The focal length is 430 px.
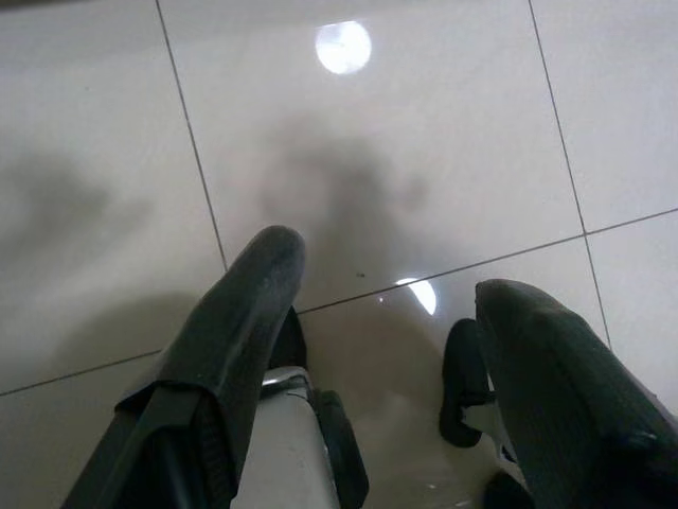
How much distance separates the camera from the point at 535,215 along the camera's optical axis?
0.679 metres

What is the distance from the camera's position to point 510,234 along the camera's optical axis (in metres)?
0.671

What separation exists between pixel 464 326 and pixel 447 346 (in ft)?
0.135

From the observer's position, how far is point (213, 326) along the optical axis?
0.068 m

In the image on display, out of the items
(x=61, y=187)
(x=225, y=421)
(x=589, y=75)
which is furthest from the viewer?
(x=589, y=75)

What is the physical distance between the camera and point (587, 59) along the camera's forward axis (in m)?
0.697

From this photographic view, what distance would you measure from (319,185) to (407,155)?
143mm

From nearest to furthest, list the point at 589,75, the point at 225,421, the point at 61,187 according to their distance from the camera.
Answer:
the point at 225,421, the point at 61,187, the point at 589,75

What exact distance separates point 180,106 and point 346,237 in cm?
30.6

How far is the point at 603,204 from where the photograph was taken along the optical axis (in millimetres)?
704

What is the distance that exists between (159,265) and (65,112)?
248mm

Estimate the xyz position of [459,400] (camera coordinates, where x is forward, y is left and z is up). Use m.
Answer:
(0.633, -0.178, -0.217)

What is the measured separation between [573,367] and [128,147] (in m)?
0.659

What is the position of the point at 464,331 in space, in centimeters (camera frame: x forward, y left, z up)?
(66.4, -19.5, -12.0)

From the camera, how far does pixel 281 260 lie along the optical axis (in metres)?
0.091

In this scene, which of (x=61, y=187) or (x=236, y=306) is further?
(x=61, y=187)

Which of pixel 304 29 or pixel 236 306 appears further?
pixel 304 29

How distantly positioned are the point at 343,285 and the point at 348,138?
0.221 meters

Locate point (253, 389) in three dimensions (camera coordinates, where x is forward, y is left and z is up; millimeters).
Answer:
(74, 15, -24)

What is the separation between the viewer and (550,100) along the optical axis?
0.691 metres

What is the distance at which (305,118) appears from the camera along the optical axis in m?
0.634

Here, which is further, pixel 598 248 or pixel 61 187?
pixel 598 248

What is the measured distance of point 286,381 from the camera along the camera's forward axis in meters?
0.311
